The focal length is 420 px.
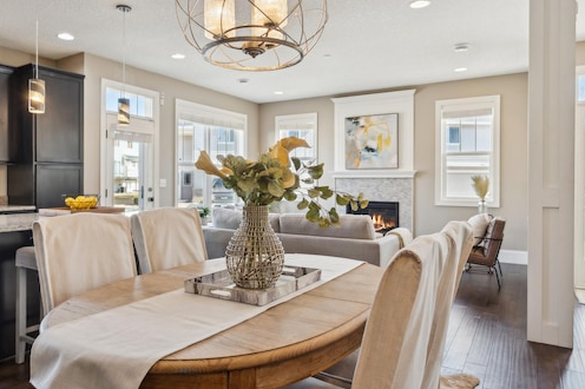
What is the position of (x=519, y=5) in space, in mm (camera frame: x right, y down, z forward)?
(2028, -1705, 3872)

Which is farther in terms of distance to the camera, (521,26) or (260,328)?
(521,26)

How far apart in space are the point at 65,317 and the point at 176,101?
540 cm

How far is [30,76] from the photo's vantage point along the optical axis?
4384 mm

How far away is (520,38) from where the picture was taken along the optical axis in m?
4.76

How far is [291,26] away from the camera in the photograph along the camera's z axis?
4.17m

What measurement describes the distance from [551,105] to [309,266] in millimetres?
2311

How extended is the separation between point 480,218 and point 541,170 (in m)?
1.80

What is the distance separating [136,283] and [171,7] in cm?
295

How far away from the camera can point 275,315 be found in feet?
4.30

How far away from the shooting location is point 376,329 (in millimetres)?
954

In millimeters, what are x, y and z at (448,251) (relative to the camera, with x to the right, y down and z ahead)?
(455, 167, 1265)

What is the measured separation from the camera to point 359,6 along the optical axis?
3780 millimetres

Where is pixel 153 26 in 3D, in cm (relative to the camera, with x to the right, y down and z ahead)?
(-143, -173, 413)

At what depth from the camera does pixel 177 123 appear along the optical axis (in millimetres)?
6247

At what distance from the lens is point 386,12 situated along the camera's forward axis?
3928 mm

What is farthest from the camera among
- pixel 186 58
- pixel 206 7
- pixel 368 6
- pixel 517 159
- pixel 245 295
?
pixel 517 159

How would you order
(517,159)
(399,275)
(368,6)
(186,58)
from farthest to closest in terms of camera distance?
(517,159), (186,58), (368,6), (399,275)

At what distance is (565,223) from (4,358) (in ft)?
12.9

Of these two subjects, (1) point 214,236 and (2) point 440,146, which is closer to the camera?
(1) point 214,236

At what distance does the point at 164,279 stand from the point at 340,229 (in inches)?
86.7

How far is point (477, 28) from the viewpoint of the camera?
14.6 ft

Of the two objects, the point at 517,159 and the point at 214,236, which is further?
the point at 517,159
